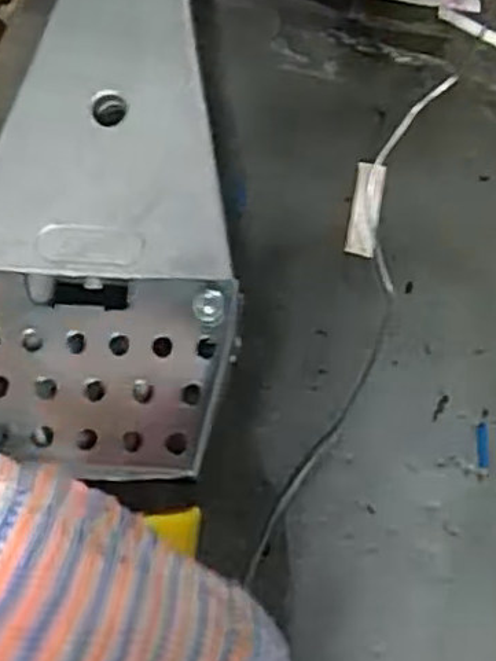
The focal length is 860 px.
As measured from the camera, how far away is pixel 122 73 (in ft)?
0.694

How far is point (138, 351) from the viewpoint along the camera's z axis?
0.201 meters

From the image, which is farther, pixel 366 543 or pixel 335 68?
pixel 335 68

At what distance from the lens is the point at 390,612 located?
225 millimetres

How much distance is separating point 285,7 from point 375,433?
131 mm

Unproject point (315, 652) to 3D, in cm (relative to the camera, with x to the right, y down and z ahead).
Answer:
(1.7, 7.7, 22.4)

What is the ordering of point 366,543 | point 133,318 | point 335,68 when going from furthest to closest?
point 335,68 > point 366,543 > point 133,318

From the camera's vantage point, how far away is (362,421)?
0.760ft

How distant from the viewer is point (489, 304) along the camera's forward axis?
23.7 cm

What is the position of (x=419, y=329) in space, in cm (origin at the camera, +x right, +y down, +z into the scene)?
(4.7, -0.1, 23.5)

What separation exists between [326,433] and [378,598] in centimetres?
4.2

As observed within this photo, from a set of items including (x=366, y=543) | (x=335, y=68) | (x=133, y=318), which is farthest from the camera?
(x=335, y=68)

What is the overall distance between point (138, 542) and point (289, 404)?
7.6 centimetres

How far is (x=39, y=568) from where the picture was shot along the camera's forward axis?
15.4 cm

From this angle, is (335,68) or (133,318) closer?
(133,318)

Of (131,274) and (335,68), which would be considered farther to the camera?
(335,68)

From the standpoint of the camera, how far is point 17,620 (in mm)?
149

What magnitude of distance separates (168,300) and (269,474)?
0.187 feet

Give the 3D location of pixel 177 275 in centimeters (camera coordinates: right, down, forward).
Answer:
(-1.6, -1.3, 20.5)

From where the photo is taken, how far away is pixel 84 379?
7.91 inches

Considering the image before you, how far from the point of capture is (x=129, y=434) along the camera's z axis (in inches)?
7.85

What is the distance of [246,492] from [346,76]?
4.86 inches
